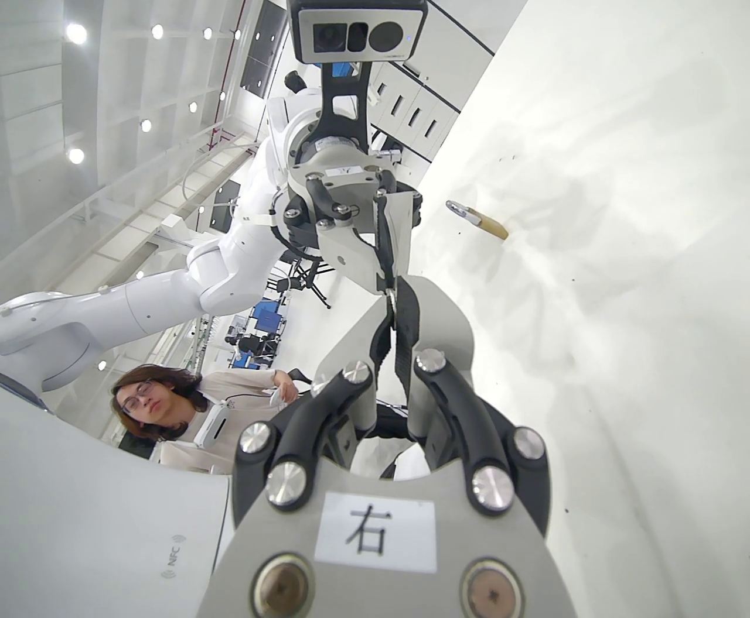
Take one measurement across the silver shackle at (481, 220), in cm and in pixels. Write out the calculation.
True size ≈ 6.9 cm
Edges: (446, 201), (507, 235)
Size in the image = √((507 − 446)² + (235 − 201)²) = 70 px
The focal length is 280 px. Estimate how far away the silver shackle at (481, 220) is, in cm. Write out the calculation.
Depth = focal length × true size / size in the image = 280 × 6.9 / 70 = 27.6 cm
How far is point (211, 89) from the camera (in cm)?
450.6
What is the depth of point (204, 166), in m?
5.149
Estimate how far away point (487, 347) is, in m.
0.255
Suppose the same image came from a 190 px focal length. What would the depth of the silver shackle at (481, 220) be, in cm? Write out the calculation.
Depth = focal length × true size / size in the image = 190 × 6.9 / 70 = 18.7 cm
